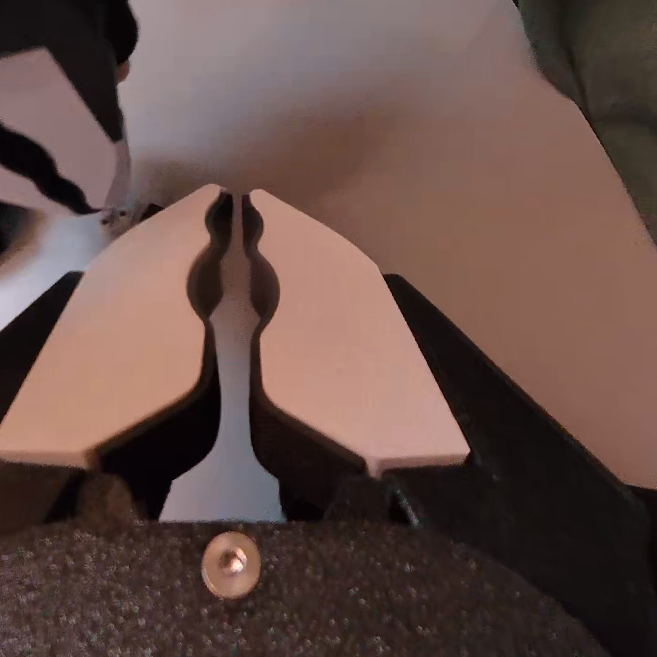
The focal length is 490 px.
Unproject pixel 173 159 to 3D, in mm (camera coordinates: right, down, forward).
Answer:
(-72, -78, 204)

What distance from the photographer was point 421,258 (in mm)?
197

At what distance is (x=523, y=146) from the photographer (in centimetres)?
21.6

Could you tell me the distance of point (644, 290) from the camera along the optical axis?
19.8cm

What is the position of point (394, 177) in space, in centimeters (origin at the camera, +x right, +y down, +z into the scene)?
(2.7, -6.7, 20.8)

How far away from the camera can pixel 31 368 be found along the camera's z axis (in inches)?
2.75

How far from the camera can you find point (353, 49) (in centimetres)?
23.1

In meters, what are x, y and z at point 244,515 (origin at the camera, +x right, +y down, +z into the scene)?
(-0.029, 0.056, 0.165)

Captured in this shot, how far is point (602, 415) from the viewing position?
18.3 centimetres

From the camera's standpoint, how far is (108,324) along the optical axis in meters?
0.08

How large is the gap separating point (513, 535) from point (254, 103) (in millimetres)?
208

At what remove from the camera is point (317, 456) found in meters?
0.07

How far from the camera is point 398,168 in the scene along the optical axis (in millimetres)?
209
